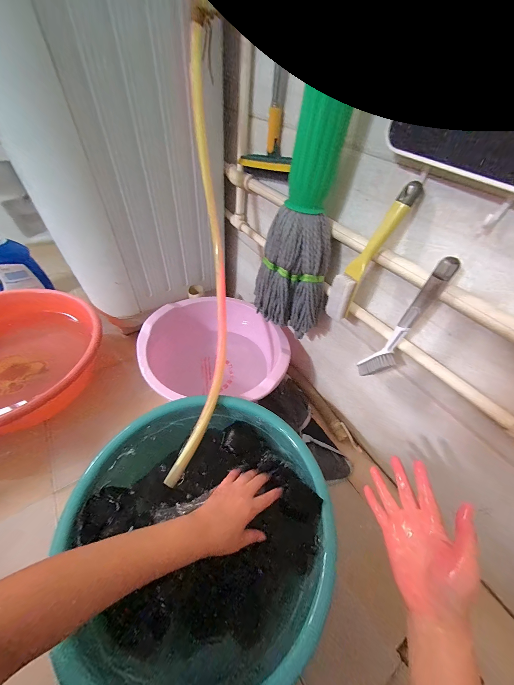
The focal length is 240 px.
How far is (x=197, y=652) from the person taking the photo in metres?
0.302

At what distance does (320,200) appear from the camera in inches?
16.27

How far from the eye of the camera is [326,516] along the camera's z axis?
1.310 ft

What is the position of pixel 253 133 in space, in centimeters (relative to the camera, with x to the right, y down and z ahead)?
(-0.8, -48.7, 57.9)

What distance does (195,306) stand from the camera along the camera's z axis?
0.779 m

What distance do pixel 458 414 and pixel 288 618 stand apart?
0.410 metres

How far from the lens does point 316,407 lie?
73.0 centimetres

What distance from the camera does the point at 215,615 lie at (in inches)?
12.85

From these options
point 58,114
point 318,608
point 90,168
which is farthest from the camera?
point 90,168

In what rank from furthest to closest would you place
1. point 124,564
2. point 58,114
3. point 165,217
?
point 165,217
point 58,114
point 124,564

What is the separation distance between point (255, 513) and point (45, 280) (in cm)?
113.1

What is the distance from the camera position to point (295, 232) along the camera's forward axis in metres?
0.434

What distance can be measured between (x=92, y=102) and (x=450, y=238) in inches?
24.88

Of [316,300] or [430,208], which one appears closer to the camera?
[430,208]

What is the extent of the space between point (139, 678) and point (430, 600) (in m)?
0.346

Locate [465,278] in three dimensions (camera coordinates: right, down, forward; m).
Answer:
(0.296, -0.089, 0.347)

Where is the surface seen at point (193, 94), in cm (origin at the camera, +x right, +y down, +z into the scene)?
(-12.2, -47.7, 47.8)

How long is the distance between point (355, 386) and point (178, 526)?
47.7 centimetres

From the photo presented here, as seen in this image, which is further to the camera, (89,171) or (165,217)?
(165,217)

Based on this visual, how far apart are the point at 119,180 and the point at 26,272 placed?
0.633 m

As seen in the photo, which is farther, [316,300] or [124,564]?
[316,300]

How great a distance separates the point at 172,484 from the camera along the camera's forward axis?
42.3 centimetres

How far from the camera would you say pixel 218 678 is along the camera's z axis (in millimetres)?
290
